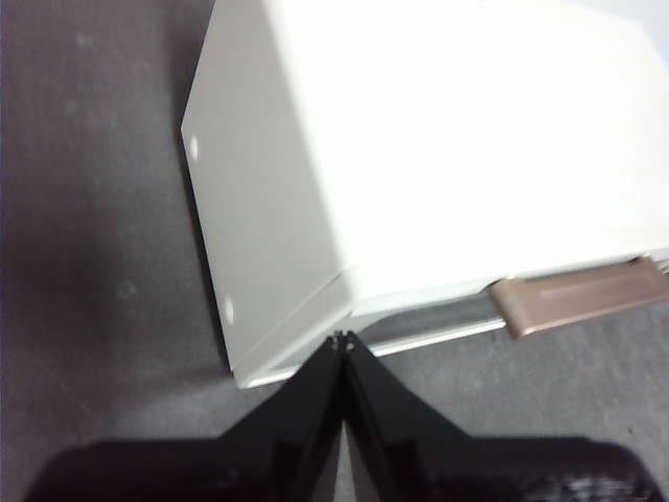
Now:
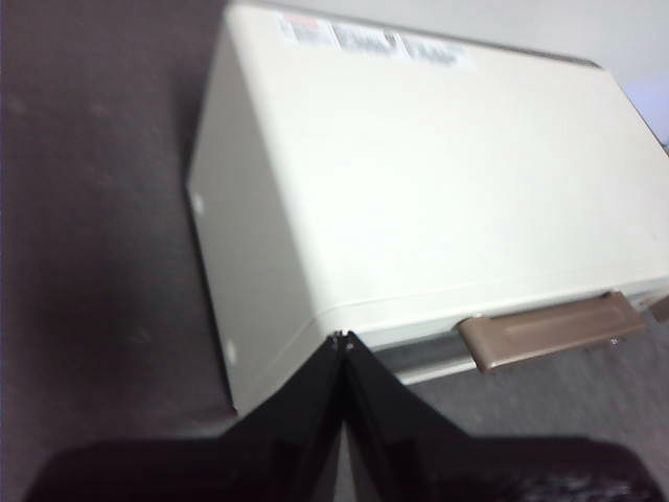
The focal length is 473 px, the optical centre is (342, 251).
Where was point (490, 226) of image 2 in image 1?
[527, 179]
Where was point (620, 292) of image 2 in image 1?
[650, 257]
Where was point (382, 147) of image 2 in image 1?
[411, 84]
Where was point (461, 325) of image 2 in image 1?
[492, 287]
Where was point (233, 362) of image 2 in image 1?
[231, 321]
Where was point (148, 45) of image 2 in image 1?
out of view
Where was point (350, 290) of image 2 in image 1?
[378, 241]
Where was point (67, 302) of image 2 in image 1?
[46, 251]
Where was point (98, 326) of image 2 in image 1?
[82, 278]
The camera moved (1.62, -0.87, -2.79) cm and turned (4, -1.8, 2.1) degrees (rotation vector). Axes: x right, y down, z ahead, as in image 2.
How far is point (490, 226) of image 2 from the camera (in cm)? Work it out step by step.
Match in image 1: (527, 179)
Lens distortion: small
Without the rotation = (527, 179) rotated by (-4, 1.8, -2.1) degrees = (540, 205)
Parallax in x = 540 - 490 = 50 px
Pixels from centre = 540 - 342 = 198 px
Depth = (focal length * move right - pixels from centre * move ahead) / parallax = (473 * 1.62 - 198 * (-2.79)) / 50 = (766.26 - (-552.42)) / 50 = 1318.68 / 50 = 26.4 cm
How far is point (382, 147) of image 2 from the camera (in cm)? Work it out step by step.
Match in image 1: (411, 84)
Lens distortion: small
Without the rotation = (411, 84) rotated by (-4, 1.8, -2.1) degrees = (419, 117)
Parallax in x = 419 - 382 = 37 px
Pixels from centre = 419 - 342 = 77 px
Depth = (focal length * move right - pixels from centre * move ahead) / parallax = (473 * 1.62 - 77 * (-2.79)) / 37 = (766.26 - (-214.83)) / 37 = 981.09 / 37 = 26.5 cm
